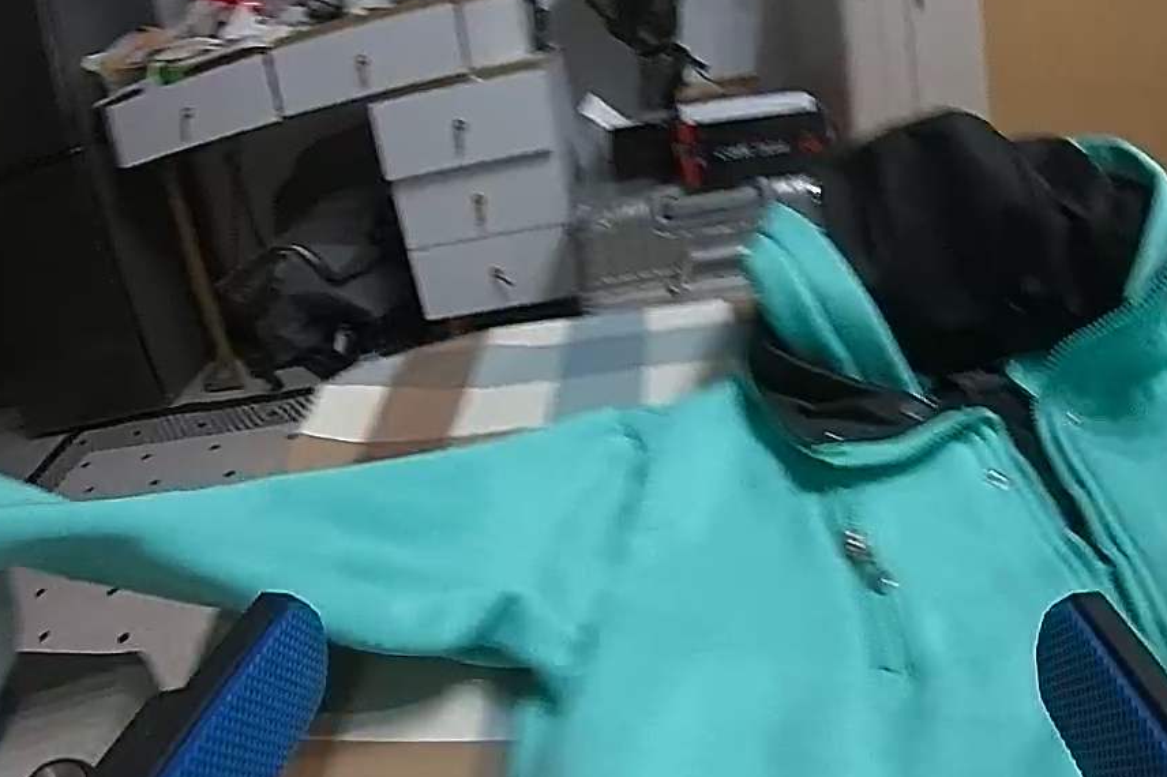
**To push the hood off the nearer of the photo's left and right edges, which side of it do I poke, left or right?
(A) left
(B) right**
A

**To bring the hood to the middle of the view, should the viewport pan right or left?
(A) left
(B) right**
B

